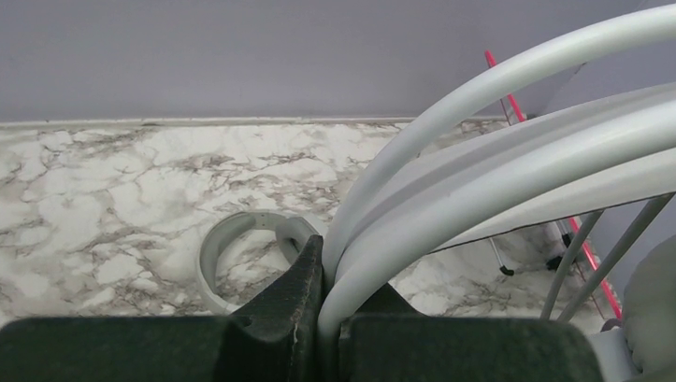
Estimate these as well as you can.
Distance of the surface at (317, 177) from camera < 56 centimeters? nope
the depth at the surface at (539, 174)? 7.0 centimeters
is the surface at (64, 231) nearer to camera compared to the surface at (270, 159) yep
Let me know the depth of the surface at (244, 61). 65.4 centimeters
